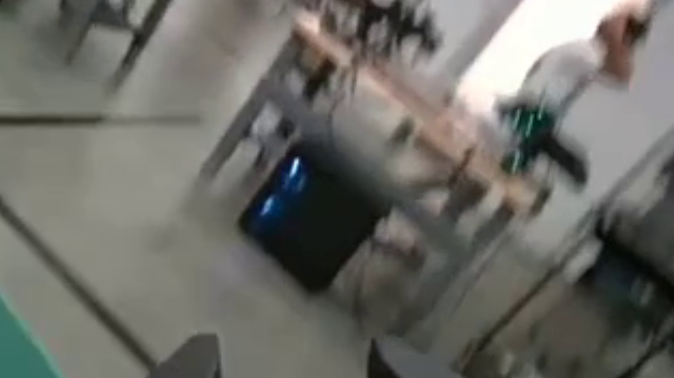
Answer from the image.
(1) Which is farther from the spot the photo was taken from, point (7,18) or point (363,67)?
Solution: point (7,18)
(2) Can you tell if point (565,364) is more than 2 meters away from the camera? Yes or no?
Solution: yes
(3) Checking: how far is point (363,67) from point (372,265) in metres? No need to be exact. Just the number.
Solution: 1.0
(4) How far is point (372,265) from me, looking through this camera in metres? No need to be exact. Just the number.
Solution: 3.3
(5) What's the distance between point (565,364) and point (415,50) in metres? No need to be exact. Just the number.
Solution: 1.7
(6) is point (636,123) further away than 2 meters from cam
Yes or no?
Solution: yes
